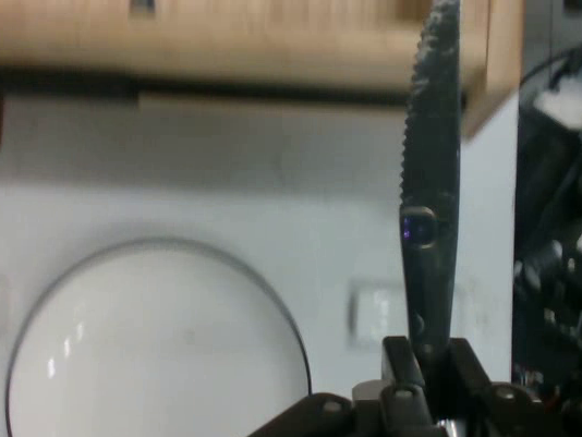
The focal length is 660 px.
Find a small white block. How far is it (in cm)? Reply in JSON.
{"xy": [374, 313], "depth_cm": 40.8}
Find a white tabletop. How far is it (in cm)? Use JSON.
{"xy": [241, 171], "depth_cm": 43.4}
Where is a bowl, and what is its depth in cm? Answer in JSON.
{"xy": [153, 377], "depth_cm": 41.5}
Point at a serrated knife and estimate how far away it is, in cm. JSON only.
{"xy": [432, 180], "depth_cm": 17.5}
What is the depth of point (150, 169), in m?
0.433
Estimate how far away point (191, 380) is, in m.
0.416
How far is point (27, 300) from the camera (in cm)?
42.4
